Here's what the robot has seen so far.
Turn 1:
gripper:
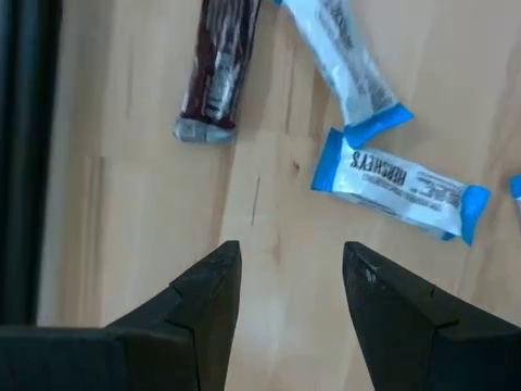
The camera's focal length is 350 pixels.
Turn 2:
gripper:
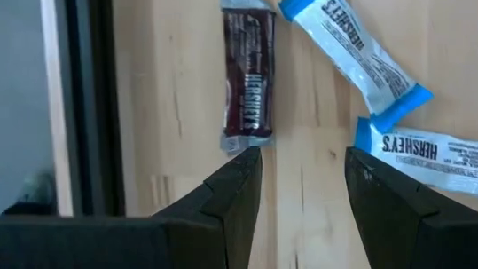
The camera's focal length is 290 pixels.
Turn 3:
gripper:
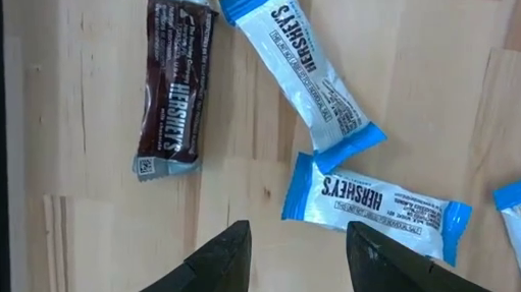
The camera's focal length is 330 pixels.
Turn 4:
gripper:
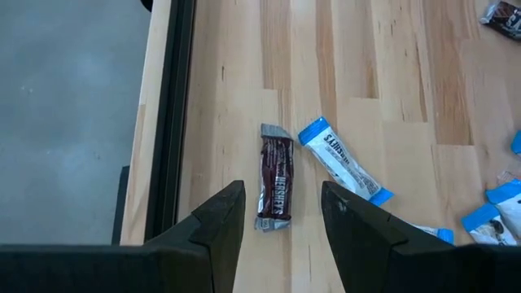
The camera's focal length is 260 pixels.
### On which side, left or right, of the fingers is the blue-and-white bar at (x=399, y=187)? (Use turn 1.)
Looks like right.

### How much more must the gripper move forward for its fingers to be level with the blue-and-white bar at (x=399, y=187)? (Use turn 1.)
The blue-and-white bar at (x=399, y=187): 7.1 cm.

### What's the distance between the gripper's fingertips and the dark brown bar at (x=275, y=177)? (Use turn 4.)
11.0 cm away.

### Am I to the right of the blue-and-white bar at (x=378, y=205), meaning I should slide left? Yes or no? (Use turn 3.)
No.

